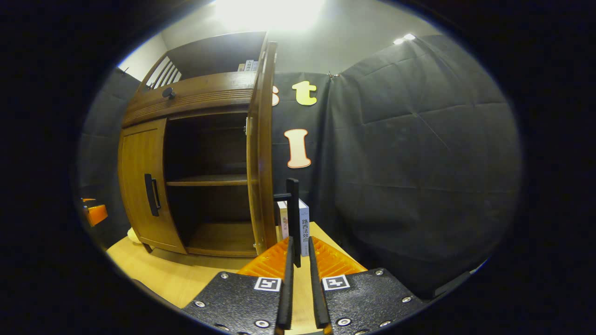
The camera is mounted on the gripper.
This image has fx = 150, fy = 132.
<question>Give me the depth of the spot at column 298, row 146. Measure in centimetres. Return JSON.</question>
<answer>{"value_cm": 109.3}</answer>
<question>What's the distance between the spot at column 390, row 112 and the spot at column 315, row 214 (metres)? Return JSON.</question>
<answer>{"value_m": 0.994}</answer>
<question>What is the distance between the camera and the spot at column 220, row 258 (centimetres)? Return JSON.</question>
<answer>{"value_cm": 45.2}</answer>
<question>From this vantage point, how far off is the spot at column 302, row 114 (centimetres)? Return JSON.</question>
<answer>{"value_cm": 106.3}</answer>
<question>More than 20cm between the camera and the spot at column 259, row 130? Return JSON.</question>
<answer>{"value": false}</answer>
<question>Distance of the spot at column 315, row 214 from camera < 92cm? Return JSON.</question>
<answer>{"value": false}</answer>
